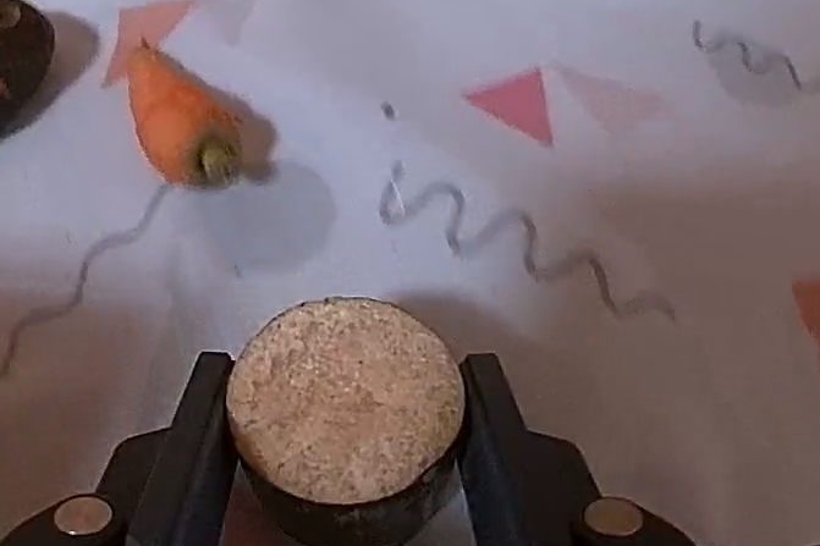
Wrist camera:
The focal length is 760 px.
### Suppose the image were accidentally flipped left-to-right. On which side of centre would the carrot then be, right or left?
Right

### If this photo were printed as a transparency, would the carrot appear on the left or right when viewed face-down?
Right

